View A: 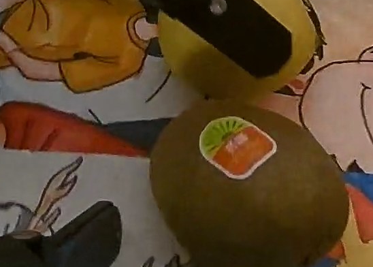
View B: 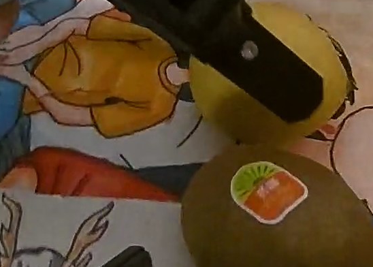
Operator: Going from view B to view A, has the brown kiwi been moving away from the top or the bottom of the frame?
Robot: the bottom
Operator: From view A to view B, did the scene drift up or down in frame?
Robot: down
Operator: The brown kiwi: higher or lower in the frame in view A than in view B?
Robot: higher
